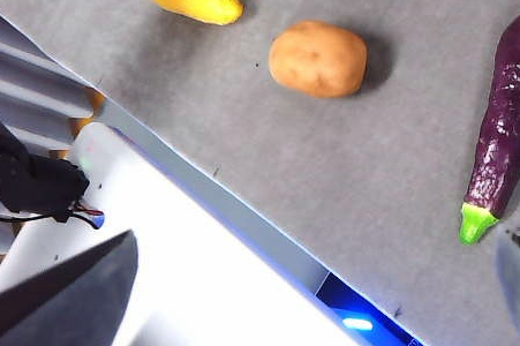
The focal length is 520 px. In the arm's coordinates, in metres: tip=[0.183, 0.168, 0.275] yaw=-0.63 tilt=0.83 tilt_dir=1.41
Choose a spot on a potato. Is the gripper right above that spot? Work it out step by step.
Potato: pixel (316, 58)
Where the gripper would land: (488, 300)
Gap right in the picture ≈ -0.106 m
Gap up in the picture ≈ 0.181 m
Picture right, in the arm's axes = (cos(yaw), sin(yaw)) = (cos(-0.63), sin(-0.63)) = (0.808, -0.589)
Picture up, in the arm's axes = (-sin(yaw), cos(yaw)) = (0.589, 0.808)
Move = gap right × picture right + gap up × picture up = -0.106 × (0.808, -0.589) + 0.181 × (0.589, 0.808) = (0.021, 0.209) m
Goal = tip + move = (0.183, 0.168) + (0.021, 0.209) = (0.204, 0.377) m
Length of the move = √(0.021² + 0.209²) = 0.210 m
Lined up (within 0.02 m)? 0.210 ≥ 0.02, so no
